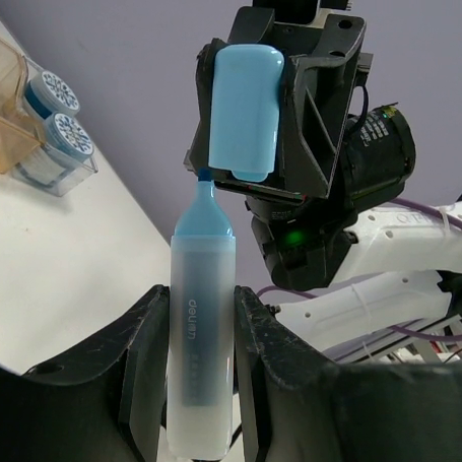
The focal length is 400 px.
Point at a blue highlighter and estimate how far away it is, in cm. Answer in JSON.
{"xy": [245, 122], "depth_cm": 13.1}
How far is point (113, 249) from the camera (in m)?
0.553
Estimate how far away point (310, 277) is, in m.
0.326
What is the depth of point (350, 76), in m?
0.207
